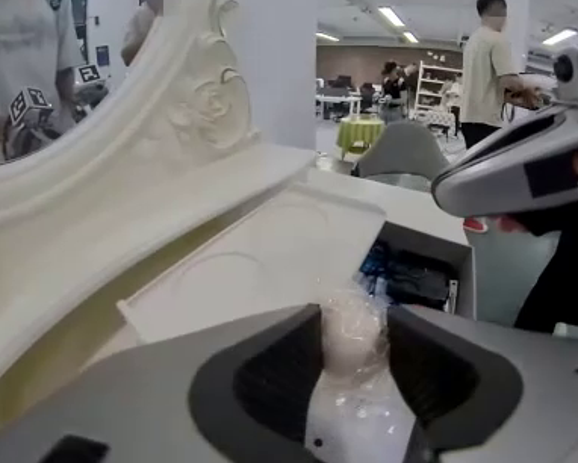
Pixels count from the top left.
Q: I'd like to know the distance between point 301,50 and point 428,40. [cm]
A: 476.8 centimeters
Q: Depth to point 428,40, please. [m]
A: 2.879 meters
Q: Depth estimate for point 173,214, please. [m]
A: 0.257 meters
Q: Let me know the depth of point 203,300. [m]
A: 0.181 meters
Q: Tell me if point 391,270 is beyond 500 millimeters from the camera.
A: nope
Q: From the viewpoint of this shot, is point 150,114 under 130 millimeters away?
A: nope
